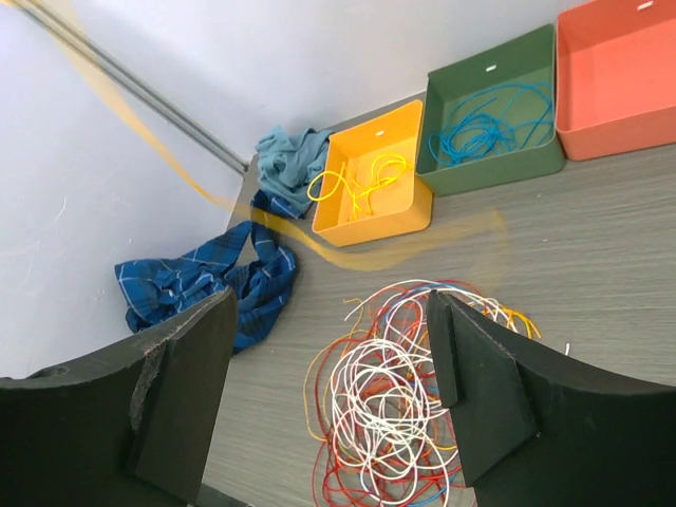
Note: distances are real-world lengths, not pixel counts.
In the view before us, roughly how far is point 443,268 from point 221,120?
65.2 cm

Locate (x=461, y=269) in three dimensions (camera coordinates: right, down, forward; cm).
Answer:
(15.6, 2.2, 53.1)

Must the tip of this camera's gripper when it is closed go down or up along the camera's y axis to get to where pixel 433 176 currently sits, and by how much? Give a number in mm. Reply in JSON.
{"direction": "up", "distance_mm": 121}

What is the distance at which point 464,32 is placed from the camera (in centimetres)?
61.9

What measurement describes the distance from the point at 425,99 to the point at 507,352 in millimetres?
611

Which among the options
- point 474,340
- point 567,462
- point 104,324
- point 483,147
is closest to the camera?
point 567,462

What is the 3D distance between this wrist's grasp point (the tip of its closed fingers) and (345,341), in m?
0.46

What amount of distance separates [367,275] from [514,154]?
0.26m

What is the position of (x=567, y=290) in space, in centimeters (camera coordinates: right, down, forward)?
(24.4, 4.1, 44.0)

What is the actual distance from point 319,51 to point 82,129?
0.48 m

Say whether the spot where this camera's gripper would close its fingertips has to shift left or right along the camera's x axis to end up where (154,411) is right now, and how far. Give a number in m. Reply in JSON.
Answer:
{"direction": "left", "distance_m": 0.036}

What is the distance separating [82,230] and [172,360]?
82.4cm

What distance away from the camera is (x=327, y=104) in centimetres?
82.2

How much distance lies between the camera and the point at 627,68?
51.0cm

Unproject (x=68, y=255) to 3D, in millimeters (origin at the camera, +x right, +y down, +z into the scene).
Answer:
(-502, 4, 758)

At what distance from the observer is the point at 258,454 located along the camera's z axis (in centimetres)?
59.8

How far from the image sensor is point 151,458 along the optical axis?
0.276ft

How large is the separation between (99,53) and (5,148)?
261 mm

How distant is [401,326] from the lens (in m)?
0.55

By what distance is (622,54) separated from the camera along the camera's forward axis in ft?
1.72

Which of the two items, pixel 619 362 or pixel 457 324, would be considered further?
pixel 619 362

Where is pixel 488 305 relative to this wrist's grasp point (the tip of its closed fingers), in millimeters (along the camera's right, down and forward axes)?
(177, 44, 334)

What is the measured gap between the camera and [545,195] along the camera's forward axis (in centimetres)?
50.4

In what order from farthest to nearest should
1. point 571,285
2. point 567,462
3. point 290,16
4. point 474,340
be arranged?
1. point 290,16
2. point 571,285
3. point 474,340
4. point 567,462

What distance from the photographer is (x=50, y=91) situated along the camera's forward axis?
75.5cm

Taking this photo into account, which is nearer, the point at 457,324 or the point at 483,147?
the point at 457,324

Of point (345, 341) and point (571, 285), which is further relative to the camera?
point (345, 341)
